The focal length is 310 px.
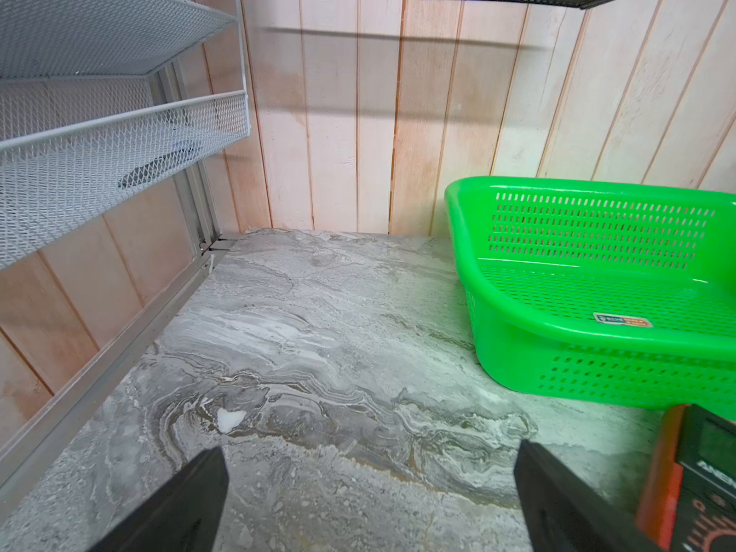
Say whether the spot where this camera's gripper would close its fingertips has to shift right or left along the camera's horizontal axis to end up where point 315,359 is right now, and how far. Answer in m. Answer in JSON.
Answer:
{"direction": "left", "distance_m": 0.047}

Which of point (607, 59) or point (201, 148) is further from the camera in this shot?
point (607, 59)

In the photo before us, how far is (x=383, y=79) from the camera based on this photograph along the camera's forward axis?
387 mm

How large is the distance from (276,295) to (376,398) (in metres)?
0.16

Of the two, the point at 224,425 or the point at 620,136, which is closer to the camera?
the point at 224,425

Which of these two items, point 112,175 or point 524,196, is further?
point 524,196

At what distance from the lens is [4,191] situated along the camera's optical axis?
0.546 feet

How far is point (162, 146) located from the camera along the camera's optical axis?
267 mm

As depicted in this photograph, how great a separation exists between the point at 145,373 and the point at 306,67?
355 mm

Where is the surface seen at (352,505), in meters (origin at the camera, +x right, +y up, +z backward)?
(-0.009, -0.128, -0.182)

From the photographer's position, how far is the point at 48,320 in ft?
0.89

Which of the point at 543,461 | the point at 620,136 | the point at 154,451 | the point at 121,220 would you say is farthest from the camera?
the point at 620,136

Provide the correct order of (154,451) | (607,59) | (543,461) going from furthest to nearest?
1. (607,59)
2. (154,451)
3. (543,461)

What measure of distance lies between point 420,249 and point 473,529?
12.17 inches

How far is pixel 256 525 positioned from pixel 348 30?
0.45 metres

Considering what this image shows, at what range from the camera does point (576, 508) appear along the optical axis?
0.07 m

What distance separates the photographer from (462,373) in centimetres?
26.2

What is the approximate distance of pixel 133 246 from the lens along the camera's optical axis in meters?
0.35

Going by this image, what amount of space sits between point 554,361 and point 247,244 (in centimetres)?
37.9

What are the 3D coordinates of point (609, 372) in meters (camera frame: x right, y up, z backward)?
(0.161, -0.060, -0.204)

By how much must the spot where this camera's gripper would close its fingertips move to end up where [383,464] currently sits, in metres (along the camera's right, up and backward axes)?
(0.009, -0.064, -0.107)

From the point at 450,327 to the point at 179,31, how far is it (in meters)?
0.36

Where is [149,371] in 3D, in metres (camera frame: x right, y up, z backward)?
(-0.181, -0.074, -0.256)

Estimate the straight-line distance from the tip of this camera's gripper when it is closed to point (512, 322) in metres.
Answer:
0.13

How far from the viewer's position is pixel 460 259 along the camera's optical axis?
22.5 cm

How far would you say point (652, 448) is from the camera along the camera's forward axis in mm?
212

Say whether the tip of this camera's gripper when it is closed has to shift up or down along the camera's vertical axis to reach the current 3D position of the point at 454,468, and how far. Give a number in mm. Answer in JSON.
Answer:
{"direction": "down", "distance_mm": 66}
